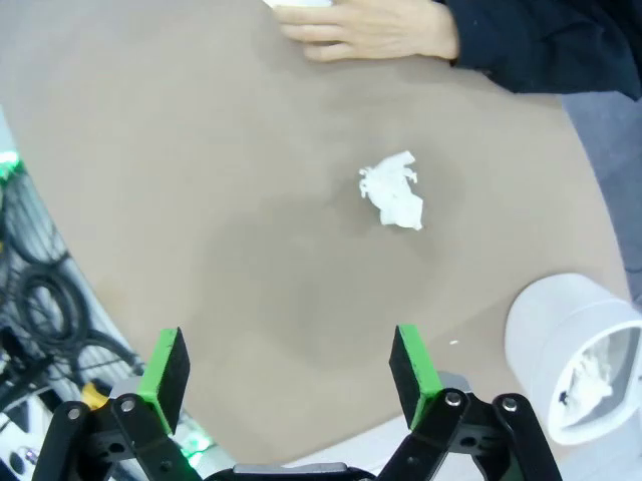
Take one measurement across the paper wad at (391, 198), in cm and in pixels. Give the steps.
Physical span ≈ 6.6 cm
Opposite edges: (384, 159), (397, 226)
Span in the image = sqrt((397 - 384)^2 + (226 - 159)^2) = 68 px
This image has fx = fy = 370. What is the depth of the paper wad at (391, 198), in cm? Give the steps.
Distance from the camera = focal length * physical span / span in the image = 370 * 6.6 / 68 = 35.9 cm
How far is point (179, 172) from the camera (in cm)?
36.7
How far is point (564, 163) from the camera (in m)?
0.32
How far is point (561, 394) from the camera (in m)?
0.26
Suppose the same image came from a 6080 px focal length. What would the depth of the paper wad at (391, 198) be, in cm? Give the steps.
Distance from the camera = focal length * physical span / span in the image = 6080 * 6.6 / 68 = 590.1 cm
